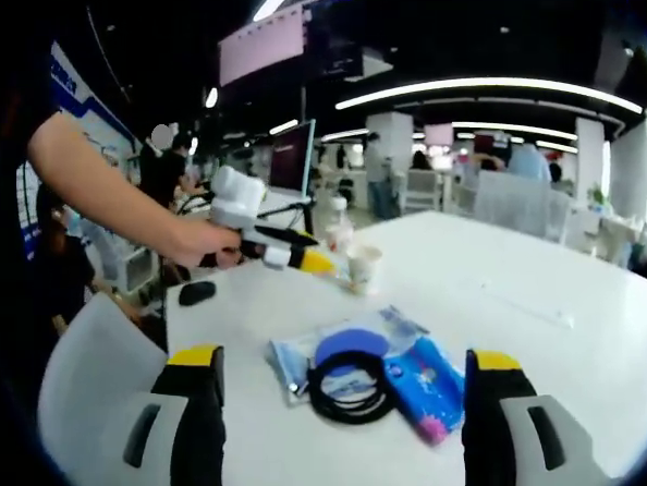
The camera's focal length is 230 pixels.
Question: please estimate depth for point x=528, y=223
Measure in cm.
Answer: About 82.9 cm.

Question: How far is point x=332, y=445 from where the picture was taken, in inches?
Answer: About 6.8 in.

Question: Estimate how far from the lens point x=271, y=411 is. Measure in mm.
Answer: About 219 mm.

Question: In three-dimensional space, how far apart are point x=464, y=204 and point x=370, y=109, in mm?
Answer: About 4282 mm.

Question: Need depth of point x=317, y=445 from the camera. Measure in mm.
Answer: About 174 mm.

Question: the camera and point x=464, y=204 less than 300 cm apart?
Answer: Yep.

